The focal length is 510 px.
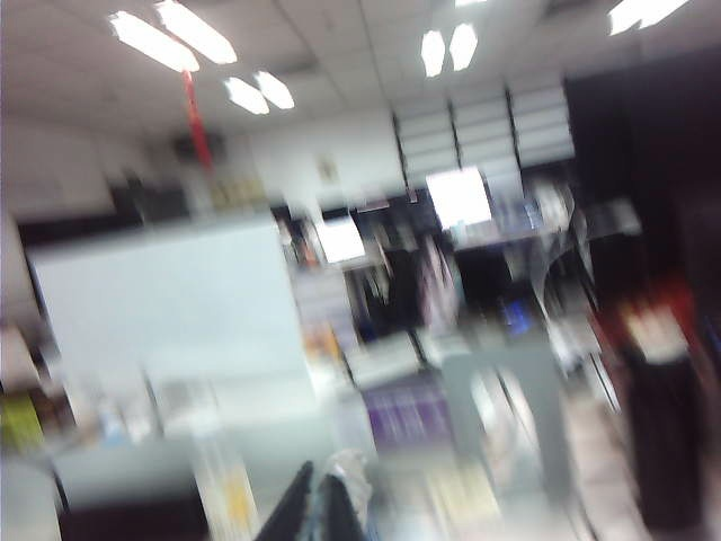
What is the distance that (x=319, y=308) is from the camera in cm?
404.3

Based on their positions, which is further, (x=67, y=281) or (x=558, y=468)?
(x=67, y=281)

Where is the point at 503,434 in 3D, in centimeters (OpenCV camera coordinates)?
(23.5, 28.6, 88.9)

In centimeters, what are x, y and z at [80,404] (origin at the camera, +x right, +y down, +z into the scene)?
(-57.1, 26.9, 102.6)

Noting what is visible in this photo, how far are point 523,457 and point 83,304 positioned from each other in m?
0.826

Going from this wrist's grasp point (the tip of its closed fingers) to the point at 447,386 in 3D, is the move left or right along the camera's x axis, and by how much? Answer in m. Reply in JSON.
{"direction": "right", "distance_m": 0.117}

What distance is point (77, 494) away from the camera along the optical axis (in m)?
0.788

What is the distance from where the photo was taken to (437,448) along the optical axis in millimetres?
720

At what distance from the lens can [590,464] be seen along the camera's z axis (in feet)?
2.471

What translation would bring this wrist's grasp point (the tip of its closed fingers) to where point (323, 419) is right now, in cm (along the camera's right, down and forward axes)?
(-5.3, 17.8, 63.6)

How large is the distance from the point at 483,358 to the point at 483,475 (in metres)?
0.171

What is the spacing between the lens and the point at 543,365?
25.10 inches

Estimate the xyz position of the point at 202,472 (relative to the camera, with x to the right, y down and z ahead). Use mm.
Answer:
(-214, 265, 668)

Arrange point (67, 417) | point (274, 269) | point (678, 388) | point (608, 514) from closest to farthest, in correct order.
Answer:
point (678, 388) < point (608, 514) < point (274, 269) < point (67, 417)

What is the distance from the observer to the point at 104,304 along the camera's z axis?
95.6cm

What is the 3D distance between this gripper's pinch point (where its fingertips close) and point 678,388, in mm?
517

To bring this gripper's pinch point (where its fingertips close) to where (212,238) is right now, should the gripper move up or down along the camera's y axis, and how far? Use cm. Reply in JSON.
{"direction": "up", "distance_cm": 8.8}

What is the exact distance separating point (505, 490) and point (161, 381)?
2.037 feet

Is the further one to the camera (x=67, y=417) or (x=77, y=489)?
(x=67, y=417)

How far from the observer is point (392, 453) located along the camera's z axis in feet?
2.395

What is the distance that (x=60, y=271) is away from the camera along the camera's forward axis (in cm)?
97.3

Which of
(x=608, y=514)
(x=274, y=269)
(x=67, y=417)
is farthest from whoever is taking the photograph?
(x=67, y=417)

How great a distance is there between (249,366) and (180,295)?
0.175m

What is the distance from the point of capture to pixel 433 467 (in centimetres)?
72.8

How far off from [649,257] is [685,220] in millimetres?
107

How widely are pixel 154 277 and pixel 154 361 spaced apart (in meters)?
0.157

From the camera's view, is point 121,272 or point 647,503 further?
point 121,272
